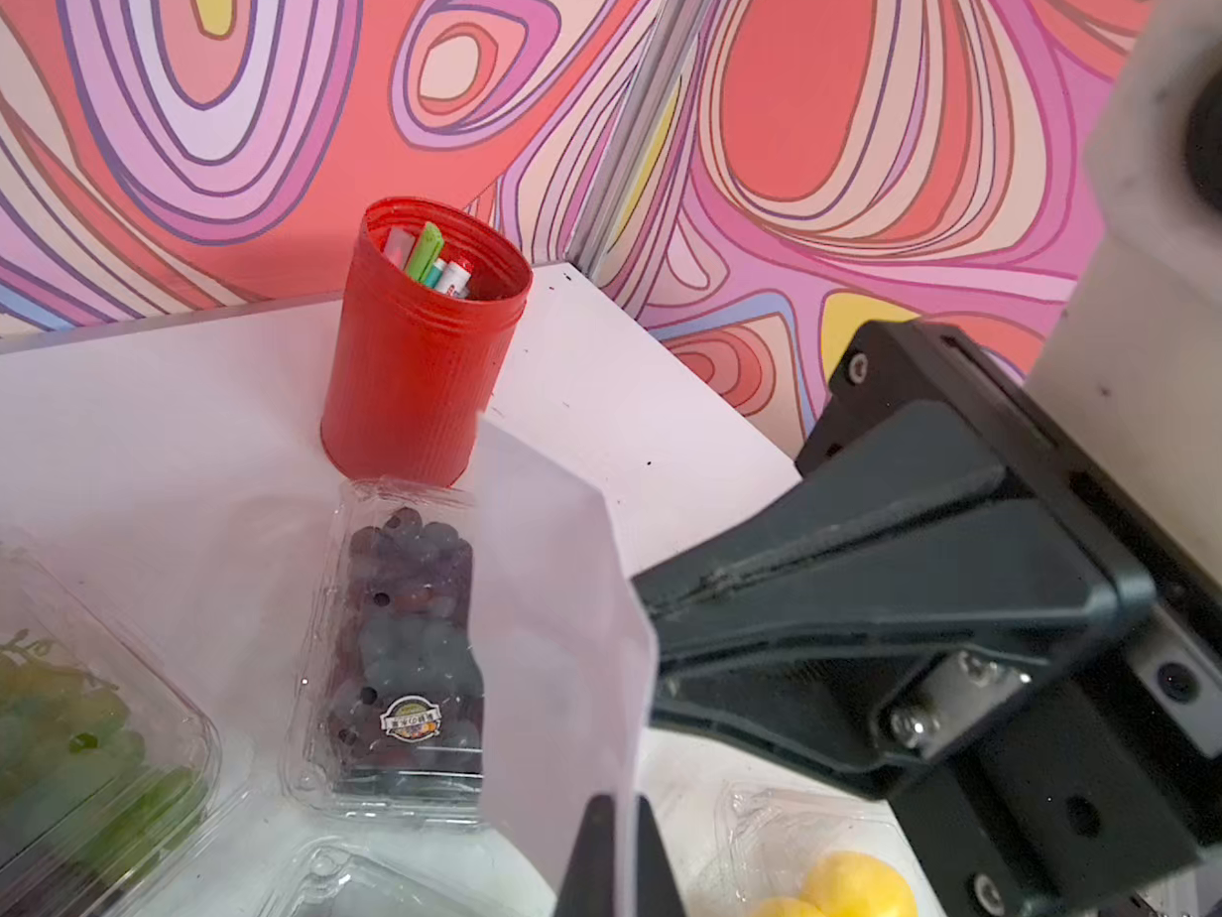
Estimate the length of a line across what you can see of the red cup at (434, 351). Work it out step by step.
Real size ~ 9.8 cm
Opposite edges: (341, 325), (498, 370)
Size in pixels = sqrt((498 - 341)**2 + (370 - 325)**2) = 163 px
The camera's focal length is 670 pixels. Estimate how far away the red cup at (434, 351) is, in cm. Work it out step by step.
Depth = focal length * real size / size in pixels = 670 * 9.8 / 163 = 40.3 cm
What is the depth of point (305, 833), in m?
0.31
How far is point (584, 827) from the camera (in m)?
0.09
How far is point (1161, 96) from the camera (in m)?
0.10
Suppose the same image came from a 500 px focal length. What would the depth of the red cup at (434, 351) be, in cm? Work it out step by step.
Depth = focal length * real size / size in pixels = 500 * 9.8 / 163 = 30.1 cm
